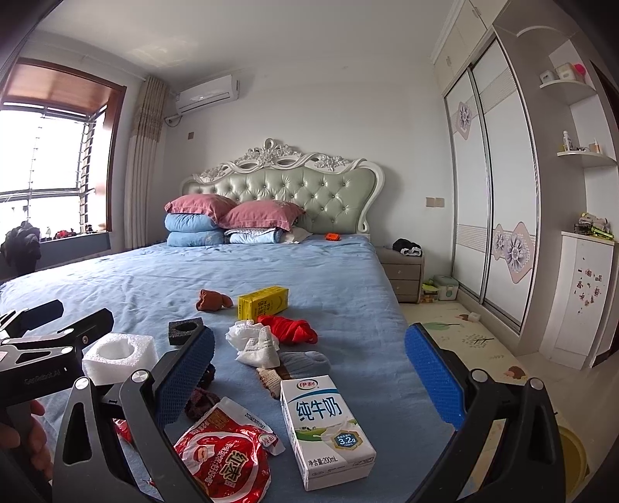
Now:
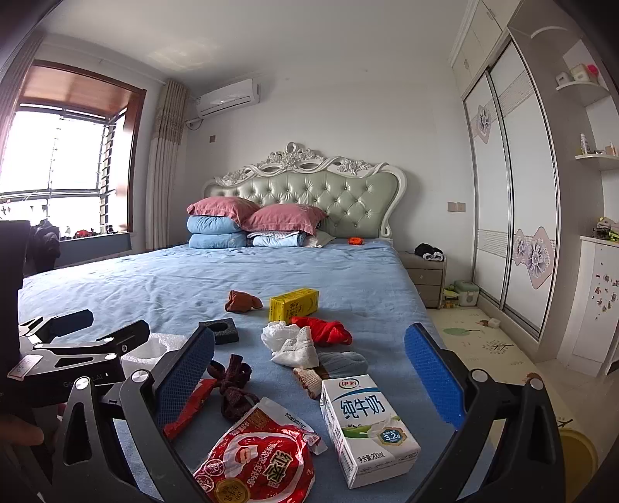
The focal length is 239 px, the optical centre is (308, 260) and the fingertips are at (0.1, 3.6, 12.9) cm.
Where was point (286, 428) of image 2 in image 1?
[244, 428]
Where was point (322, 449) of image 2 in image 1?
[279, 450]
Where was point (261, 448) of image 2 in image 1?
[218, 447]
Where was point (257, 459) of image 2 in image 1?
[214, 458]
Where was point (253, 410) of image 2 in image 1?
[213, 409]
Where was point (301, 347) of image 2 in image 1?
[261, 347]
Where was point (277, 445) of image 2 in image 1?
[233, 445]
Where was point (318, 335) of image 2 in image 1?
[283, 334]
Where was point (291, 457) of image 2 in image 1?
[246, 457]
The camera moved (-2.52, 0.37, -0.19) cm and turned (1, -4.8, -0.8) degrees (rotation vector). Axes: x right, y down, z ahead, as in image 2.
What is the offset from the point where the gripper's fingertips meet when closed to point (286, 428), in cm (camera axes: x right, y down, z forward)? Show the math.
In image 1: (244, 428)
Lens distortion: too large to triangulate
Depth ≈ 17.3 cm
Right of the camera ≈ -2.0 cm
Down from the camera ≈ 14.9 cm
From the fingertips = (right, down, depth) − fingertips = (-2.0, 14.9, 17.3) − (0.1, 3.6, 12.9) = (-2.1, 11.3, 4.4) cm
Would closing now pinch that exact spot? no
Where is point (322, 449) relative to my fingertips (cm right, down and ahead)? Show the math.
In image 1: (279, 450)
Lens distortion: too large to triangulate
Depth ≈ 15.2 cm
Right of the camera ≈ 1.1 cm
Down from the camera ≈ 15.7 cm
From the fingertips = (right, down, depth) − fingertips = (1.1, 15.7, 15.2) − (0.1, 3.6, 12.9) = (1.0, 12.1, 2.3) cm
Would closing now pinch that exact spot? no
